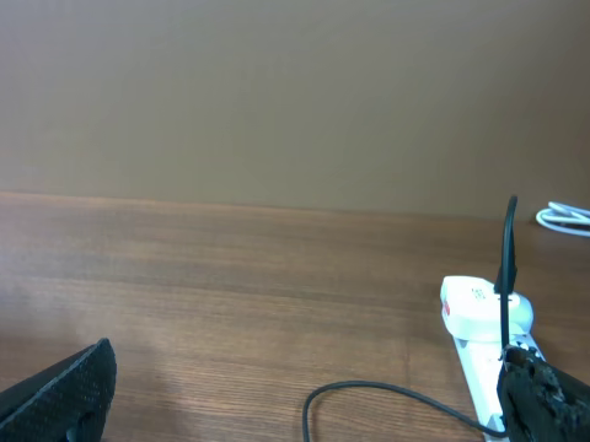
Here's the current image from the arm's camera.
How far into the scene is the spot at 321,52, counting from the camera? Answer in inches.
21.3 inches.

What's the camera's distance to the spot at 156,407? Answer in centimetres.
30.2 centimetres.

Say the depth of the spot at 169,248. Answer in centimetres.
52.0 centimetres.

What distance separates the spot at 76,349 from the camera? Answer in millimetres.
357 millimetres.

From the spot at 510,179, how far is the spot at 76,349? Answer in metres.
0.596 metres.

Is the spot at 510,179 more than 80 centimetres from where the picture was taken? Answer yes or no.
No.

